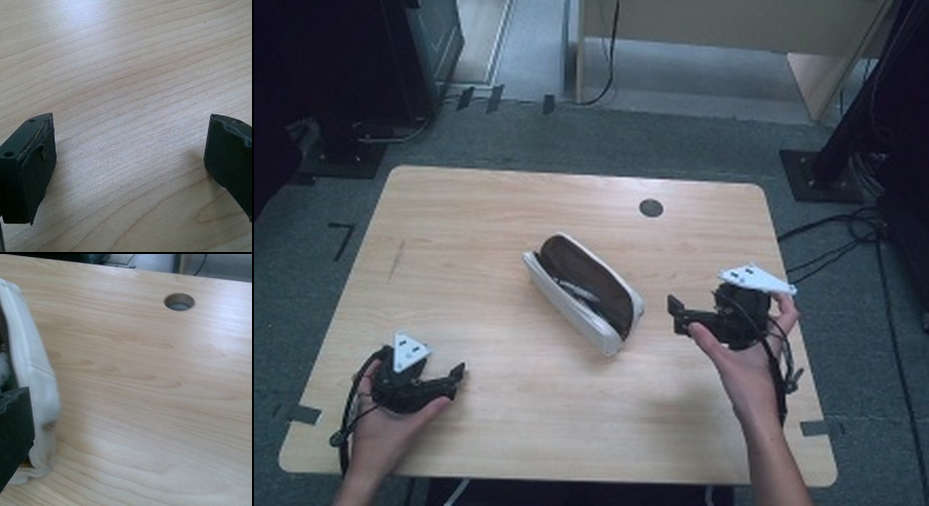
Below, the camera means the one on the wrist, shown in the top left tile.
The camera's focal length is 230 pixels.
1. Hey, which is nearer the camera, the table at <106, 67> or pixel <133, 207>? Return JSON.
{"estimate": "pixel <133, 207>"}
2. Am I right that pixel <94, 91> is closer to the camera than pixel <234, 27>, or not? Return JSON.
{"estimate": true}
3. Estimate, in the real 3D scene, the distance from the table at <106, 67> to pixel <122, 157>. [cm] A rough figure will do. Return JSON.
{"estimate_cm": 5}
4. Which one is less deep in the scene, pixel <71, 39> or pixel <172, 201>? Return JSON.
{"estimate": "pixel <172, 201>"}
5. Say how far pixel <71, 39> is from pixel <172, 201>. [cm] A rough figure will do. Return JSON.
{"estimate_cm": 11}
